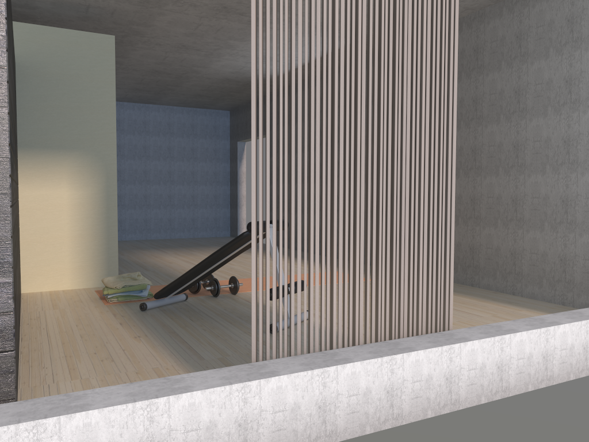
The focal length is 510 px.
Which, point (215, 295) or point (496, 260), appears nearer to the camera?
point (215, 295)

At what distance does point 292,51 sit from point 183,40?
4451mm

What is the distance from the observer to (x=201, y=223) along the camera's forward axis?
11.0 metres

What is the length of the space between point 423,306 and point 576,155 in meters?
2.59

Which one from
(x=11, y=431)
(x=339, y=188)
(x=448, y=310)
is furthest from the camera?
(x=448, y=310)

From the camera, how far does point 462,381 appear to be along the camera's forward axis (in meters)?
2.35

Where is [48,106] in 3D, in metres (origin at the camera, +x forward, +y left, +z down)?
(4.84, 2.34, -1.08)

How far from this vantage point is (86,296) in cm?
468

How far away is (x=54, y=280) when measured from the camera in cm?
494

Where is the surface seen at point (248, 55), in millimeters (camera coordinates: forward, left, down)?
(6731, 603, -2182)

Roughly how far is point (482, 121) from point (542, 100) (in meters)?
0.67

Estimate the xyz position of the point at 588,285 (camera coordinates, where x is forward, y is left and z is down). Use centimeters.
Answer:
(414, -238, 53)

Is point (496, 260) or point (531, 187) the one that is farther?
point (496, 260)

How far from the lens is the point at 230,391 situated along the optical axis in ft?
5.94

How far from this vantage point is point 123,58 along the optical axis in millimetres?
6921

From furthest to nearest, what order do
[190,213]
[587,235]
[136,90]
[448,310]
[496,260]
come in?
[190,213] → [136,90] → [496,260] → [587,235] → [448,310]

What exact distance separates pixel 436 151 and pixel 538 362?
120cm

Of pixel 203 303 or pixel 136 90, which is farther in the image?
pixel 136 90

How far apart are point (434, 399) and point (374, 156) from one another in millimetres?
1114

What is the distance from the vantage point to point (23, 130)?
4757 mm

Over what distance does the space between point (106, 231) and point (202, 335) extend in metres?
2.26

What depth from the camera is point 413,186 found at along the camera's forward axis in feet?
7.94

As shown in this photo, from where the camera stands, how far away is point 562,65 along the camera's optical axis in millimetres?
4298
